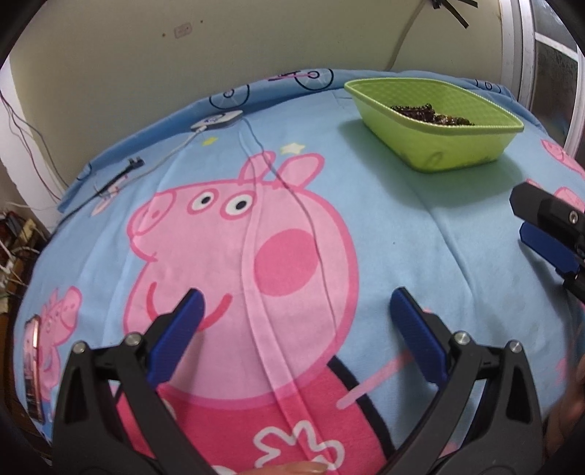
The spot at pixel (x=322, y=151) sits 21 centimeters from the camera.
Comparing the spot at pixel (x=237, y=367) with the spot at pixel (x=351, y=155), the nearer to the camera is the spot at pixel (x=237, y=367).
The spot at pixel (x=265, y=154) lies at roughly 23 centimeters from the camera.
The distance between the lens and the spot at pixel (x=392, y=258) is 12 centimeters.
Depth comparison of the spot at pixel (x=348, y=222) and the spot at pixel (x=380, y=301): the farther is the spot at pixel (x=348, y=222).
